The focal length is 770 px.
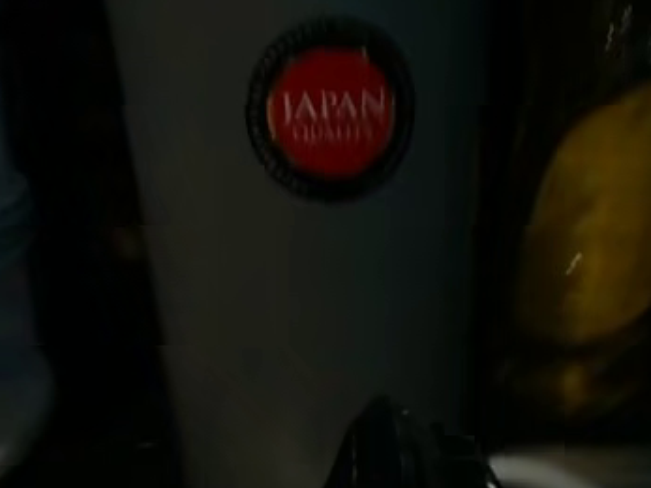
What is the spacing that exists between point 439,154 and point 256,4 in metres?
0.07

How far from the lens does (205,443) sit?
0.28 metres

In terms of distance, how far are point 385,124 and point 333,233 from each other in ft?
0.11

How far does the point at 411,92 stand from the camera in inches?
8.53

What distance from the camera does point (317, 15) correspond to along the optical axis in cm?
20.8

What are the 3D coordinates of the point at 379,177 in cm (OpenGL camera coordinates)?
(1.6, 1.9, -22.2)

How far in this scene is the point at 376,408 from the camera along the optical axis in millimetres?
106

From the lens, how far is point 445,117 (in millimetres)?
223

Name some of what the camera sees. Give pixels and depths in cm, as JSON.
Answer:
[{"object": "red round label", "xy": [331, 109], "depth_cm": 21.5}]

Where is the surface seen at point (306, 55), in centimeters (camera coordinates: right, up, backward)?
(-0.5, 5.0, -21.1)

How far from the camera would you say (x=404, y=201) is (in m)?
0.23

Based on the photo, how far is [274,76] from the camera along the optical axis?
21.4 cm

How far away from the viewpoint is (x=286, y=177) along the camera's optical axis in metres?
0.22
